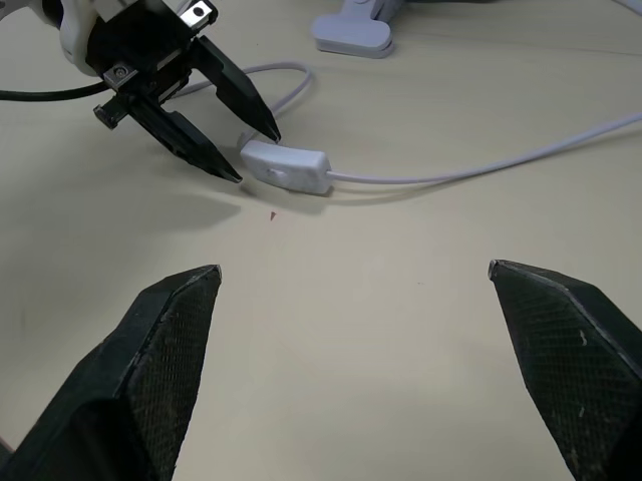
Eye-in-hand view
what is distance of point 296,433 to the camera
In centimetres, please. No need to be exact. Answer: 15 centimetres
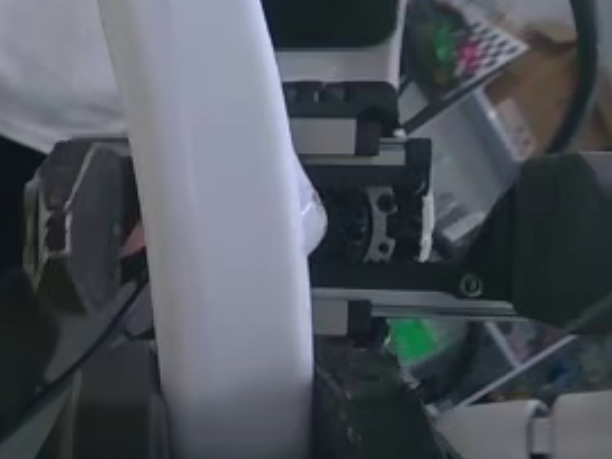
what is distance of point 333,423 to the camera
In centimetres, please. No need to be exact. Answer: 8 centimetres
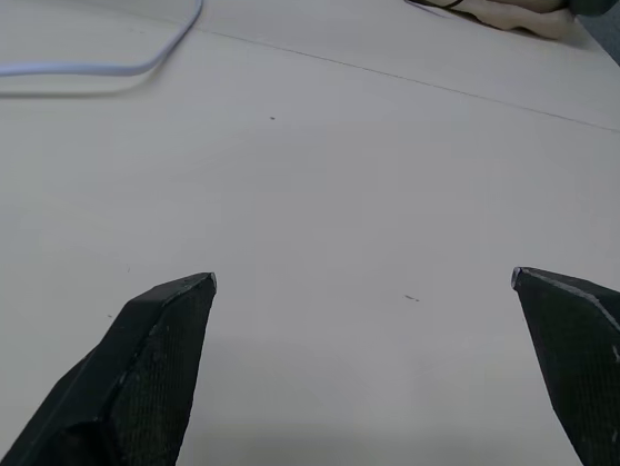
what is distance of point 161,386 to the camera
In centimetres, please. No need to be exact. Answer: 7 centimetres
